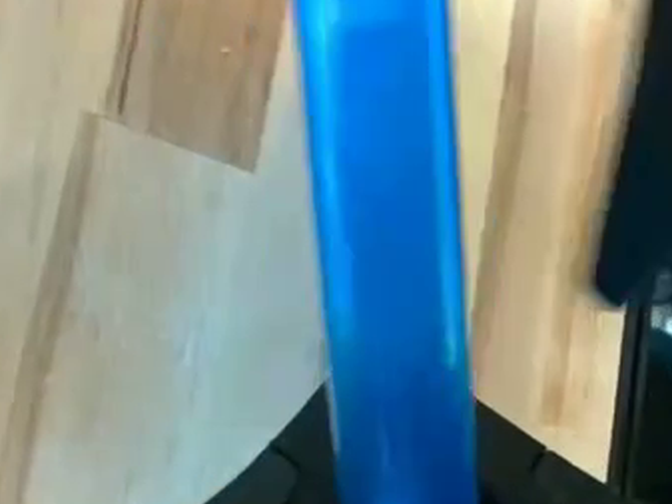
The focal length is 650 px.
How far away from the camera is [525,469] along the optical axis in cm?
6.9

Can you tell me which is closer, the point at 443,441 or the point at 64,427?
the point at 443,441

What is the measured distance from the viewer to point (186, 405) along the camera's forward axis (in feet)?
0.45

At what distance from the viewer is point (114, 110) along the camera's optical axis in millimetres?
130

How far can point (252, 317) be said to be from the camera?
0.15 metres

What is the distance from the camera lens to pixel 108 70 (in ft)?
0.43

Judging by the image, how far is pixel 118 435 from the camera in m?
0.13

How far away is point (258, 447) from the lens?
145mm

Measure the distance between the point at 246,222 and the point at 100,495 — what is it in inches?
2.54

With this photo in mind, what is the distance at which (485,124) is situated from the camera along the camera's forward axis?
193 mm

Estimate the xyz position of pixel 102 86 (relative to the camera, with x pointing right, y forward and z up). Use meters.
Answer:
(-0.046, 0.129, 0.033)

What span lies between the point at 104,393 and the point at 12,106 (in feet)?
0.19

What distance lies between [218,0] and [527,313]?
12.7 centimetres

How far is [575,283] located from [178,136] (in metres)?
0.14

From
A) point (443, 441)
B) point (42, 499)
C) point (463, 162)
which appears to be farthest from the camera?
point (463, 162)

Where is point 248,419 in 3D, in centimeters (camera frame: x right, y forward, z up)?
(-2.0, 14.4, -3.8)

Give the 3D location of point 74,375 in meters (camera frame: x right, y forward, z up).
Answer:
(-0.050, 0.123, -0.024)

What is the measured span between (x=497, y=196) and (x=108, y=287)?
11.7 centimetres

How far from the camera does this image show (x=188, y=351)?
0.14 meters

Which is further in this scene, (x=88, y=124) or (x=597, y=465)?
(x=597, y=465)

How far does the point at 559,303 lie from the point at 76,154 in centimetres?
15.4

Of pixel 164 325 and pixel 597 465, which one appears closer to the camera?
pixel 164 325

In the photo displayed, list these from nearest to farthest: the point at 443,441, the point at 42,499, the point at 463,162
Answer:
the point at 443,441 → the point at 42,499 → the point at 463,162
